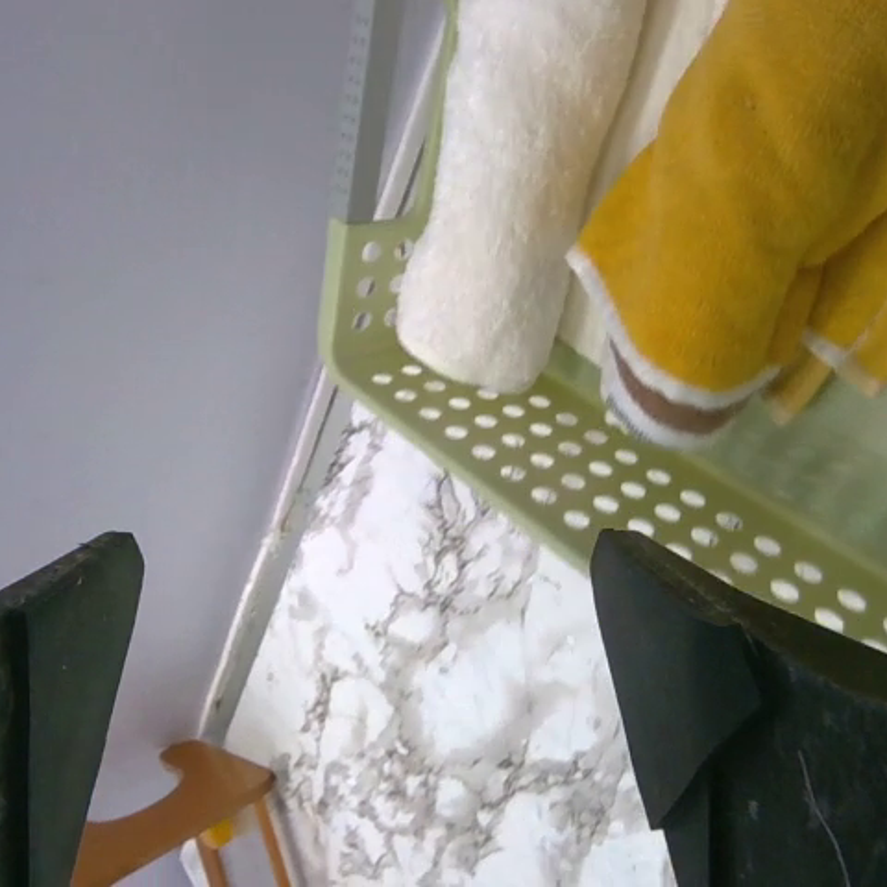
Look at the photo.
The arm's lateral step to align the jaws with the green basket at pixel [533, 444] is 5 cm right.
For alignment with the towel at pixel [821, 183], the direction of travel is right.
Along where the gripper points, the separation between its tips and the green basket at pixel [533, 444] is 10 cm.
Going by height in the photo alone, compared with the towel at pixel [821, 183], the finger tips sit lower.
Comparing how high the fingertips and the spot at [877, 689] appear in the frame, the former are higher.
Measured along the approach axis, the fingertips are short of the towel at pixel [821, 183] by 8 cm.
